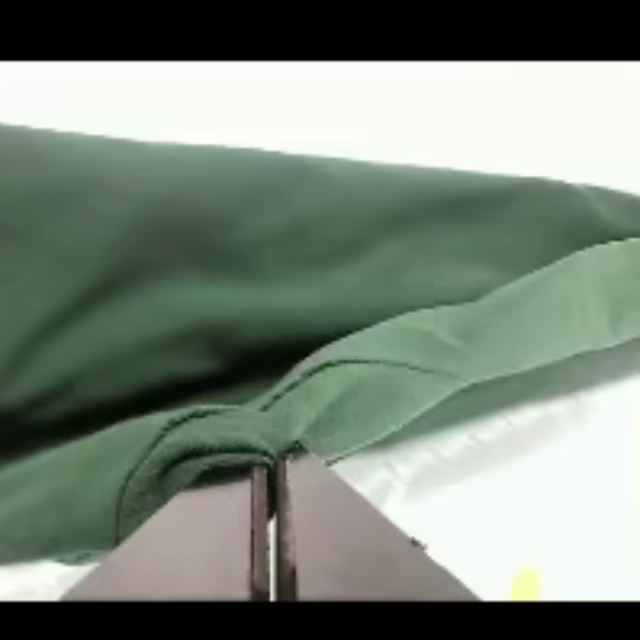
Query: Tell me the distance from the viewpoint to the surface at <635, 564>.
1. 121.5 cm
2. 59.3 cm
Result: 2. 59.3 cm
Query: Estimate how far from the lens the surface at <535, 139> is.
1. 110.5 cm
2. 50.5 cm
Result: 2. 50.5 cm
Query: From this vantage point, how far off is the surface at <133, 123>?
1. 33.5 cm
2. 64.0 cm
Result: 1. 33.5 cm
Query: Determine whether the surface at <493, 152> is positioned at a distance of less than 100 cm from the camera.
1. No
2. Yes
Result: 2. Yes
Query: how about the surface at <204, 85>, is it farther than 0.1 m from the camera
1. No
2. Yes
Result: 2. Yes
